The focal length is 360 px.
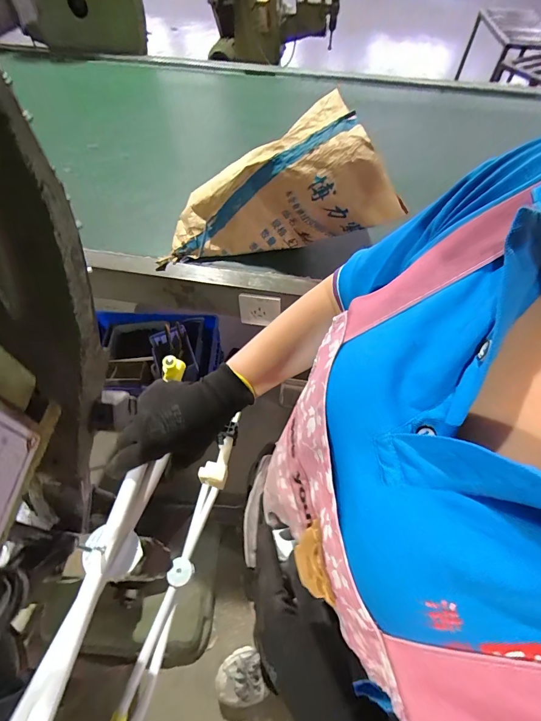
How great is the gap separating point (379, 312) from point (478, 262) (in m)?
0.063

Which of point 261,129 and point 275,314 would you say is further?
point 261,129

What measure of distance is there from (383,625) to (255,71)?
1740 mm

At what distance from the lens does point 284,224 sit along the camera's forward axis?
2.550ft

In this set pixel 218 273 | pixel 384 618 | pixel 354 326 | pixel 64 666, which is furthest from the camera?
pixel 218 273

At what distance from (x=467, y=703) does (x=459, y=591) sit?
46 mm

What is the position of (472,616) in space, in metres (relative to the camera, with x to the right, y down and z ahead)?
(0.085, 0.107, 0.149)

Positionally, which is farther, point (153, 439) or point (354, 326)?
point (153, 439)

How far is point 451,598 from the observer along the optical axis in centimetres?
15.3

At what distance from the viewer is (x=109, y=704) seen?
3.198 feet

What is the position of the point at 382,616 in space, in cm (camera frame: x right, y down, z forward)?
(5.5, 12.6, 17.5)

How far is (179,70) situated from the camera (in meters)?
1.476

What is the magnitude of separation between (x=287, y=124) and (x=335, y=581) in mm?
1694

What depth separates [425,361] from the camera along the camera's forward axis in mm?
204

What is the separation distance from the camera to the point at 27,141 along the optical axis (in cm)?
13.4

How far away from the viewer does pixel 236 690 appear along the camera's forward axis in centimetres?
100.2

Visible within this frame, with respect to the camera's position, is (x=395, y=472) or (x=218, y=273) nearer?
(x=395, y=472)

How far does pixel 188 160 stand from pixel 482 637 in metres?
1.508

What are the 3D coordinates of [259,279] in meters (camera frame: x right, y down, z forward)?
(-0.023, -0.172, 0.757)

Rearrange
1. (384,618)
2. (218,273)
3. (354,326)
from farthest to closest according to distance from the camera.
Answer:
(218,273), (354,326), (384,618)

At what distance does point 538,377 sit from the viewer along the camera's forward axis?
0.548ft

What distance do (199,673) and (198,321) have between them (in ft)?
3.955

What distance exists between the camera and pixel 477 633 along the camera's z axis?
0.149m
